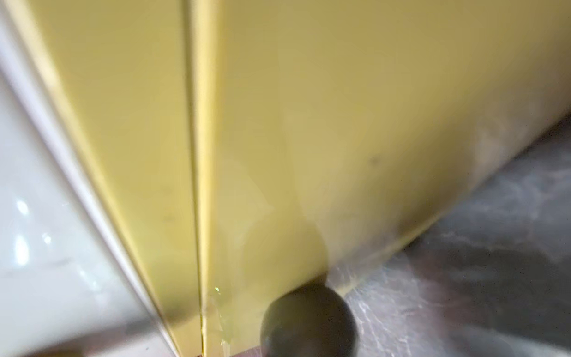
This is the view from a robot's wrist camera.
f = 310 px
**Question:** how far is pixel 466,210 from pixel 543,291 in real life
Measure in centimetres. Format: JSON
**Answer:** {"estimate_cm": 2.2}

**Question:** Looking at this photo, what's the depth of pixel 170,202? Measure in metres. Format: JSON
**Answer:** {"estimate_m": 0.041}

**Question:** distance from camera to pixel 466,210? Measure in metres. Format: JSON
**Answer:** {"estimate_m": 0.078}

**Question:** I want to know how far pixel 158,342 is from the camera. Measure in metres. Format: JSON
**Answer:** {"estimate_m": 0.098}

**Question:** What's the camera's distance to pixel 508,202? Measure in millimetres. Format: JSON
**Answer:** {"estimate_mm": 68}

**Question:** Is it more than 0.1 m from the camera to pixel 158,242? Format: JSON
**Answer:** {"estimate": false}

